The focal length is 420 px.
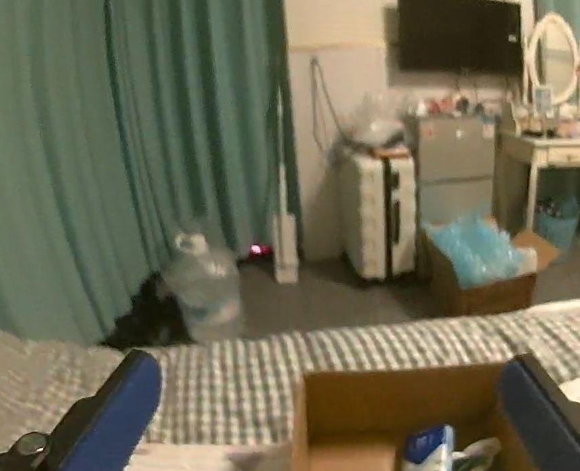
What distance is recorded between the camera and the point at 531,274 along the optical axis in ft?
4.924

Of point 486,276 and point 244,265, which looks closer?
point 486,276

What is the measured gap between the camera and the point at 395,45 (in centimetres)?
190.9

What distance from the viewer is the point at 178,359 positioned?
1.939ft

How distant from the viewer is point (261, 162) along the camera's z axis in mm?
2180

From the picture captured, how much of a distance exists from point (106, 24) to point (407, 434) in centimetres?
216.5

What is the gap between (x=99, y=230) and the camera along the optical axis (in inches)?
67.34

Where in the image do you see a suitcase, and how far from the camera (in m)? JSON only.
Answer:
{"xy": [378, 211], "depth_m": 1.811}

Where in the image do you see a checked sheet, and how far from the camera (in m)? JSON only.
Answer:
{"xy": [229, 387], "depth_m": 0.531}

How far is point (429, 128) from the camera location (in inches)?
67.39

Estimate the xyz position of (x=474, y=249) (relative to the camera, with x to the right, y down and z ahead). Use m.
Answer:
(0.719, 0.054, 1.524)

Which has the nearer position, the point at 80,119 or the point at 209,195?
the point at 80,119

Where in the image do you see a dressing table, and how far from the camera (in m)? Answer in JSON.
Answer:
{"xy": [568, 164], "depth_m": 1.712}

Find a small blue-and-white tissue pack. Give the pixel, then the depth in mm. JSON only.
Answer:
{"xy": [429, 455], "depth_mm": 355}

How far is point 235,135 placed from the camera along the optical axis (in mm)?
2123

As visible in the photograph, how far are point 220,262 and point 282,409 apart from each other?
1.218 meters

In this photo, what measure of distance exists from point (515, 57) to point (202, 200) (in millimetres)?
1873

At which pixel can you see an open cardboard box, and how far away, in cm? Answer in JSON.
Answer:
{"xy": [330, 468], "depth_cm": 38.9}

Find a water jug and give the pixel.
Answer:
(203,282)

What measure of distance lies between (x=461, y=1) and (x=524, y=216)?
1168mm

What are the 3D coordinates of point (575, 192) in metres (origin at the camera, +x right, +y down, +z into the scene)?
(1.709, -0.267, 2.084)

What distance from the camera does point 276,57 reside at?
6.528 feet
